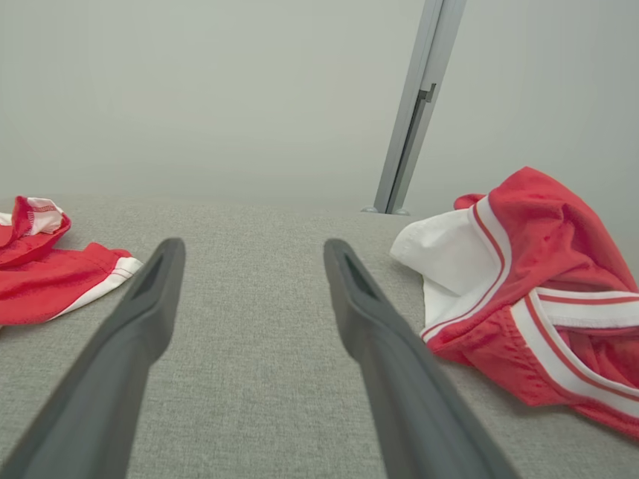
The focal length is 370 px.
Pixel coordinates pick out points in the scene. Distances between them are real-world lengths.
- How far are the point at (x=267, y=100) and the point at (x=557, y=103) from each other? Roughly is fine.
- Close to 56 centimeters.
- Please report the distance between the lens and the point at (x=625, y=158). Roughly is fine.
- Maybe 82 centimeters.
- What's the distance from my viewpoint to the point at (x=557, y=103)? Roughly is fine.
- 75 centimeters or so.
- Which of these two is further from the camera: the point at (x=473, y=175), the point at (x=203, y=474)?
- It's the point at (x=473, y=175).
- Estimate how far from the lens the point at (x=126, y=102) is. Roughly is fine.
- Approximately 65 centimeters.
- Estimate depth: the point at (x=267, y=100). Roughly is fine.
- The camera is 68 centimeters from the point at (x=267, y=100).
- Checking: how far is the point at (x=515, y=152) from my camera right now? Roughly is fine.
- 79 centimeters, roughly.
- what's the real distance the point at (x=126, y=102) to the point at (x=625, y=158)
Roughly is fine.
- Around 102 centimeters, point to point.
